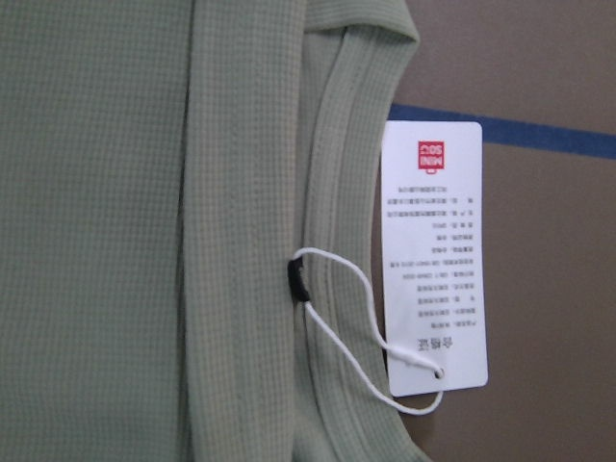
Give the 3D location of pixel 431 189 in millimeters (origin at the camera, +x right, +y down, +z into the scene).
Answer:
(45, -15, 165)

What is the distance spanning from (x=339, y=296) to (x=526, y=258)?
0.08 metres

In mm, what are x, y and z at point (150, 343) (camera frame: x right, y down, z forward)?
(-49, 35, 138)

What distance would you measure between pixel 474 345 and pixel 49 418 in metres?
0.14

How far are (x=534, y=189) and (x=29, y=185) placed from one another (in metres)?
0.18

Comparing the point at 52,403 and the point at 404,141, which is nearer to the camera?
the point at 52,403

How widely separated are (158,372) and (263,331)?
0.03 metres

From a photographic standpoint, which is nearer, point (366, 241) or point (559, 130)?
point (366, 241)

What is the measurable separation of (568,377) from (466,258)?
0.216 ft

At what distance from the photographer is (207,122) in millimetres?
139

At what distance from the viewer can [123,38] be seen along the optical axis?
0.14 metres

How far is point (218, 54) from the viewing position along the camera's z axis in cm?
14.0

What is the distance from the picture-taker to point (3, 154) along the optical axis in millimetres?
131

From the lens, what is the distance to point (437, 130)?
0.17 metres

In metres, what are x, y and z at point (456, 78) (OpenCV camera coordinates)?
(0.055, -0.057, 0.167)

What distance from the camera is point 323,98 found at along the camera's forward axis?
0.15m

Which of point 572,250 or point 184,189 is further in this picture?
point 572,250

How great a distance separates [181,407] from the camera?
13.8cm

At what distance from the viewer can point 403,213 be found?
0.533ft

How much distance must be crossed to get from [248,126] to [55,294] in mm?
78

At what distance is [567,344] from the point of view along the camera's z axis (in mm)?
177
